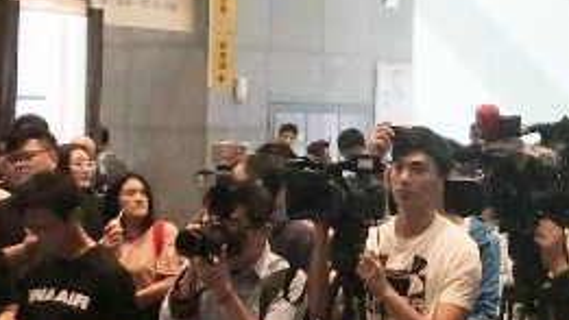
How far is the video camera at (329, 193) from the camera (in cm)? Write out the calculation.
Edge pixels: (283, 190), (386, 190)
Actual size ≈ 28.6 cm
Size in pixels = 386 - 283 = 103 px
Focal length ≈ 1890 px
Depth = focal length * actual size / size in pixels = 1890 * 28.6 / 103 = 524.8 cm
